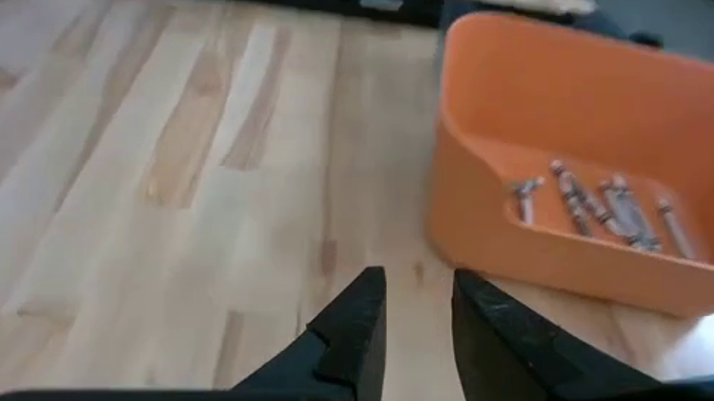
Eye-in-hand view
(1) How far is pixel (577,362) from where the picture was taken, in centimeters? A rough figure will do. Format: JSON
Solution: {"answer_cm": 6}
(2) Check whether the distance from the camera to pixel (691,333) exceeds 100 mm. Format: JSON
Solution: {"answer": true}
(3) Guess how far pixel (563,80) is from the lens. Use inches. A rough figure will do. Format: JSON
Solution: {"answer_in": 16}
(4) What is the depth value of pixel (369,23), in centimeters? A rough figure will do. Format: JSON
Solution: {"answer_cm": 59}
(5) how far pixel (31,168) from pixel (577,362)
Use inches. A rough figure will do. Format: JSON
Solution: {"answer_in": 16}
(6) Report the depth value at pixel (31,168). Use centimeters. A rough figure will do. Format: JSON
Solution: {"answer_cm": 36}
